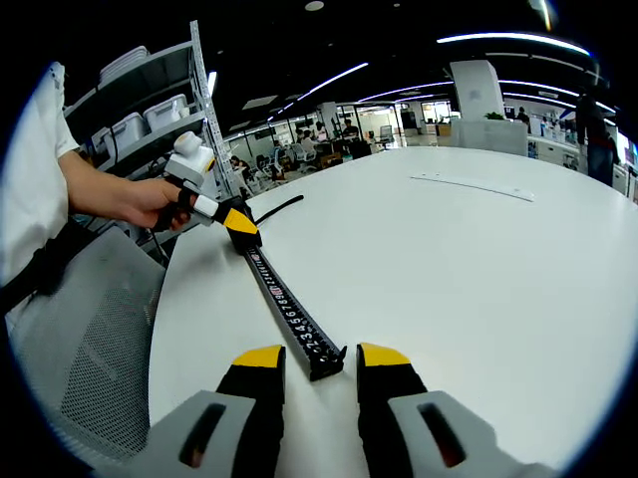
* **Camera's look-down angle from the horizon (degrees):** 27 deg
